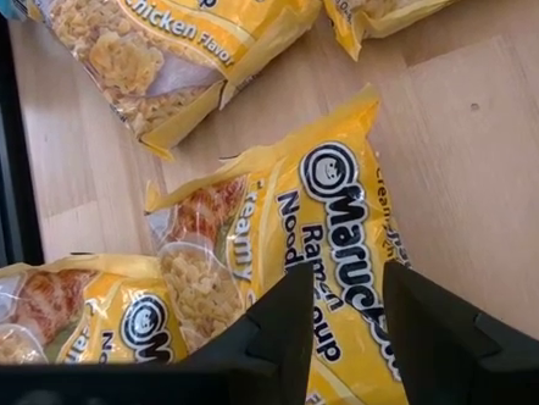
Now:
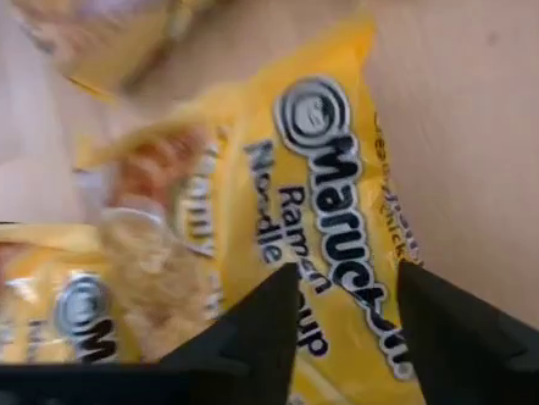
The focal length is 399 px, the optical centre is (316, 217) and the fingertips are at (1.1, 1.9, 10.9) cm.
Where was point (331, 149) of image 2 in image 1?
[343, 197]
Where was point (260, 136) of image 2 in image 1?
[288, 186]
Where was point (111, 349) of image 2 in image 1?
[166, 357]
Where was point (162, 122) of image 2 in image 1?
[213, 176]
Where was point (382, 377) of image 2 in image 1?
[384, 379]
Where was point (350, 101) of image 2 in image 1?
[358, 161]
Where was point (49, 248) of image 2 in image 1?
[119, 274]
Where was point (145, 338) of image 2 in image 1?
[193, 346]
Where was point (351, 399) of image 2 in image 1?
[360, 397]
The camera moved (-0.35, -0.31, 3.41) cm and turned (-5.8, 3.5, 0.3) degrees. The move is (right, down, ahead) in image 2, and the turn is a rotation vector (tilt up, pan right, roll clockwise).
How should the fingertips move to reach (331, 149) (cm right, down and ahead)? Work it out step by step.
In image 1: (343, 197)
Lens distortion: small
Corrected for the turn = (343, 197) rotated by (5.8, -3.5, -0.3) degrees = (319, 156)
Parallax in x = 319 - 331 = -12 px
Pixels from centre = 319 - 316 = 3 px
Depth = (focal length × move right - pixels from centre × move ahead) / parallax = (399 × (-0.35) - 3 × 3.41) / (-12) = (-139.65 - 10.23) / (-12) = -149.88 / (-12) = 12.5 cm
Right of the camera = (x - centre x) × depth / focal length = (331 - 316) × 12.5 / 399 = 0.5 cm
Down from the camera = (y - centre y) × depth / focal length = (149 - 217) × 12.5 / 399 = -2.1 cm
From the fingertips = (right, down, depth) - fingertips = (0.5, -2.1, 12.5) - (1.1, 1.9, 10.9) = (-0.6, -4.0, 1.6) cm
If I closed now, would that point be between the fingertips? no
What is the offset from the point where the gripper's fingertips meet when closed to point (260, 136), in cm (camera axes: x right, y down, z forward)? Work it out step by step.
In image 1: (288, 186)
Lens distortion: small
Corrected for the turn = (288, 186) rotated by (5.8, -3.5, -0.3) degrees = (263, 145)
Parallax in y = 145 - 136 = 9 px, too small to triangulate
Depth by eye ≈ 12.0 cm
Right of the camera = (x - centre x) × depth / focal length = (260 - 316) × 12.0 / 399 = -1.7 cm
Down from the camera = (y - centre y) × depth / focal length = (136 - 217) × 12.0 / 399 = -2.4 cm
From the fingertips = (right, down, depth) - fingertips = (-1.7, -2.4, 12.0) - (1.1, 1.9, 10.9) = (-2.8, -4.3, 1.1) cm
If I closed now, would that point be between the fingertips? no
